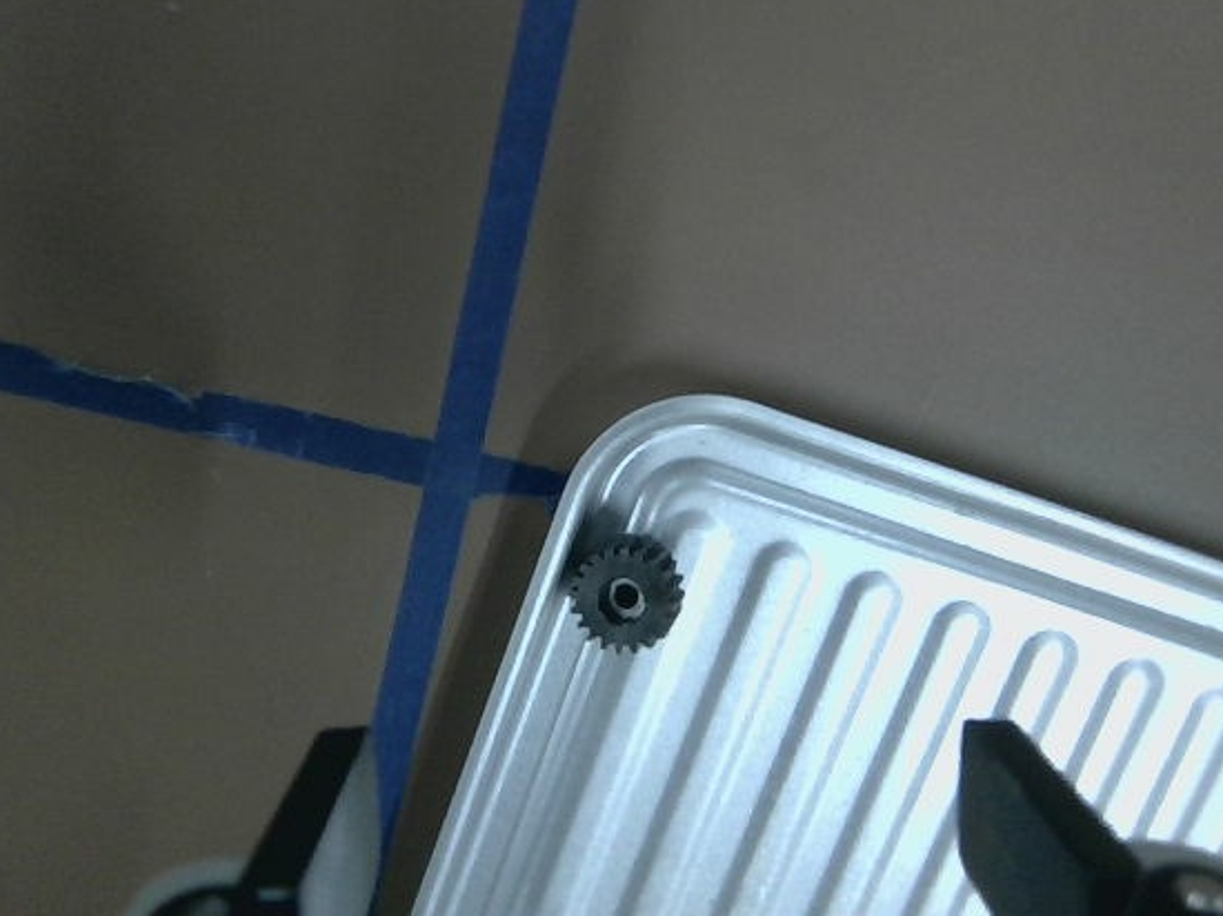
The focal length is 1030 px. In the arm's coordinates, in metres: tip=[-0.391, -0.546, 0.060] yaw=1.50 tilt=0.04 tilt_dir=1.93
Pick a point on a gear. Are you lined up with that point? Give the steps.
Gear: at (628, 594)
Going straight down, the gripper lands at: (637, 655)
Gap right in the image ≈ -0.001 m
Gap up in the image ≈ 0.011 m
Image right, in the arm's axes = (cos(yaw), sin(yaw)) = (cos(1.50), sin(1.50)) = (0.071, 0.997)
Image up, in the arm's axes = (-sin(yaw), cos(yaw)) = (-0.997, 0.071)
Move = gap right × image right + gap up × image up = -0.001 × (0.071, 0.997) + 0.011 × (-0.997, 0.071) = (-0.011, 0.000) m
Goal = tip + move = (-0.391, -0.546) + (-0.011, 0.000) = (-0.402, -0.546) m
Distance to move = √((-0.011)² + 0.000²) = 0.011 m
Lined up (within 0.02 m)? 0.011 < 0.02, so yes
